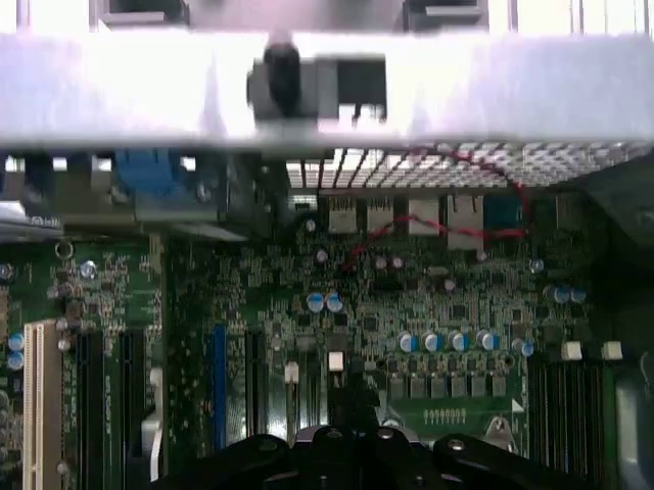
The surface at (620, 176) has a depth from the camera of 14.4 centimeters.
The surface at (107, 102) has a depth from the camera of 5.5 centimeters.
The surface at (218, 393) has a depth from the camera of 19.7 centimeters.
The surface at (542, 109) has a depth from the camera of 5.7 centimeters.
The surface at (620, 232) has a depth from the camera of 20.5 centimeters.
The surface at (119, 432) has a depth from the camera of 20.0 centimeters.
